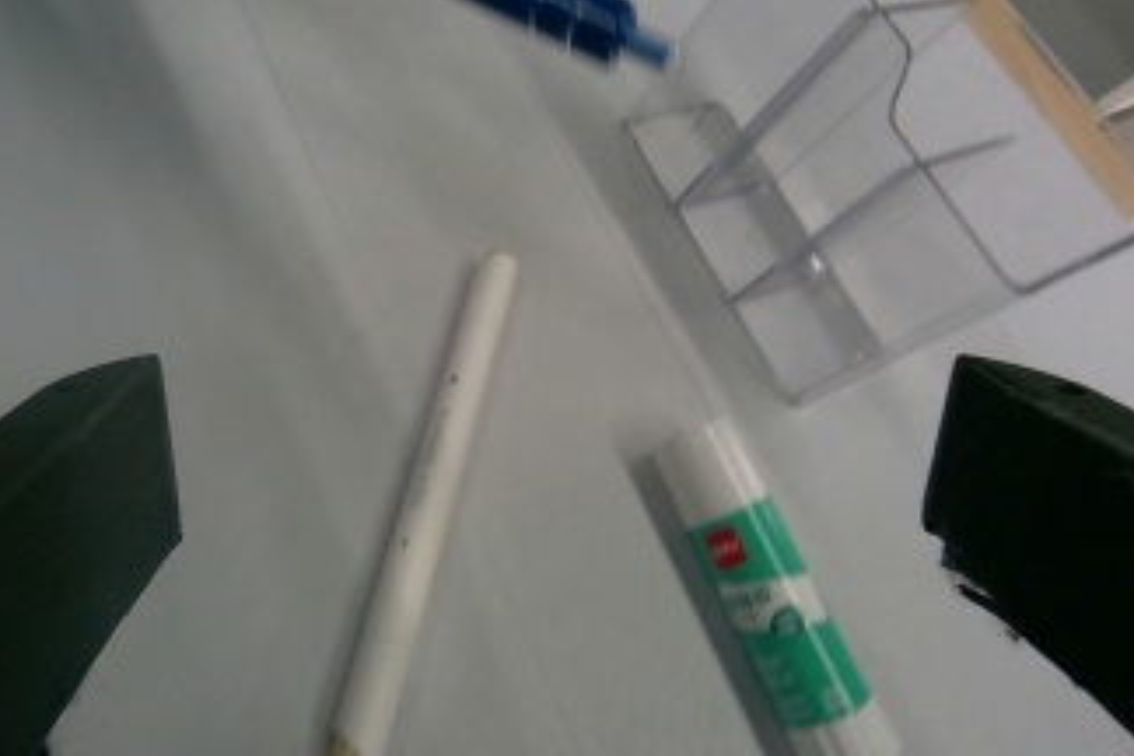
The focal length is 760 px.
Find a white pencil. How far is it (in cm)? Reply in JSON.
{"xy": [428, 495], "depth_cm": 19.7}
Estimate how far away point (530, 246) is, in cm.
25.5
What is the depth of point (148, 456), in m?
0.086
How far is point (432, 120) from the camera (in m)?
0.265
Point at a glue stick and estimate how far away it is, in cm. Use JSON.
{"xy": [771, 589], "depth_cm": 20.2}
